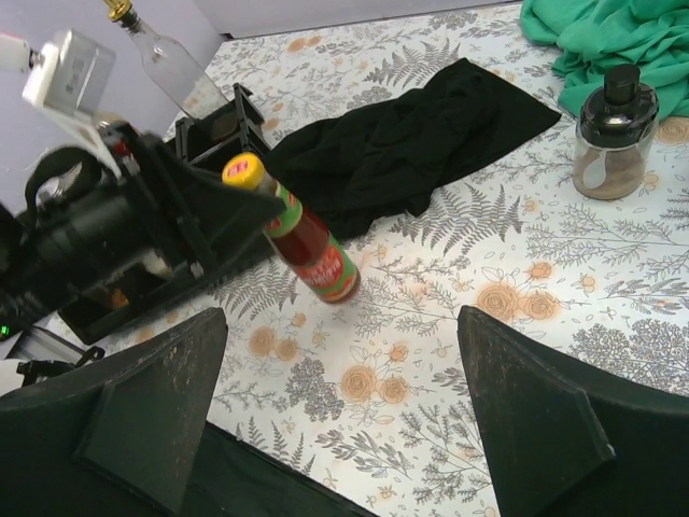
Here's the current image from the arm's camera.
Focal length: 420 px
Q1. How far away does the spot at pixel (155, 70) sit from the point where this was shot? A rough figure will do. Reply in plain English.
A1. About 0.59 m.

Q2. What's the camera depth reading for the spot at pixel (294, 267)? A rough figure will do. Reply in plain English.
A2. Close to 0.39 m.

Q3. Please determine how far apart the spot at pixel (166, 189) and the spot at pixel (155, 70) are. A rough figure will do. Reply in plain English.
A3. My estimate is 0.43 m.

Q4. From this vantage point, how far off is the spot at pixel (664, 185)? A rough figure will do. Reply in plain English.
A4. About 0.42 m from the camera.

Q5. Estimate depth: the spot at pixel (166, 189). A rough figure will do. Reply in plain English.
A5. Looks like 0.26 m.

